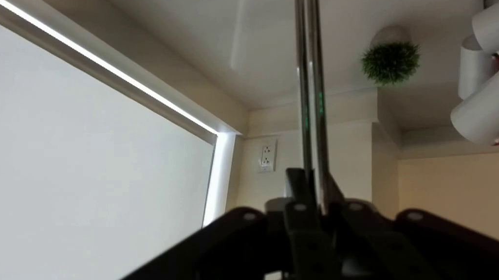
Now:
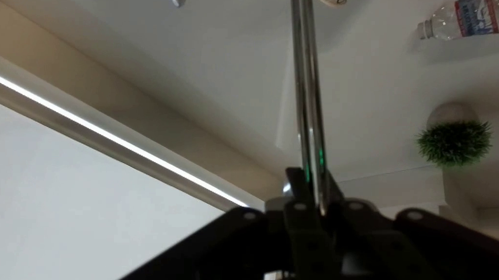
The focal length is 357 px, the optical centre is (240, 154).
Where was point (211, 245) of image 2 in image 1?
on the gripper
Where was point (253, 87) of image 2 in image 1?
[218, 1]
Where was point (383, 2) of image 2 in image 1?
out of view
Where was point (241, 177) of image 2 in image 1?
[200, 95]
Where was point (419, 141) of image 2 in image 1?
[363, 60]
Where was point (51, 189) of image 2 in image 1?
[14, 94]
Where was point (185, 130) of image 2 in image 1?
[148, 43]
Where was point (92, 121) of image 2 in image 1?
[53, 26]
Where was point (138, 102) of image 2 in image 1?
[100, 10]
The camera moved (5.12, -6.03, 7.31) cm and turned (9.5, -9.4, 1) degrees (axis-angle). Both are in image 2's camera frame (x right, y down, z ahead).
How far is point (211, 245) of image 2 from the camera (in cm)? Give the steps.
Same point in image 1: it moves with the camera, so can't triangulate
Estimated depth ≈ 10.3 cm
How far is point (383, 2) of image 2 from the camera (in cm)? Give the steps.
Same point in image 1: out of view, so can't triangulate
Estimated depth ≈ 51.6 cm
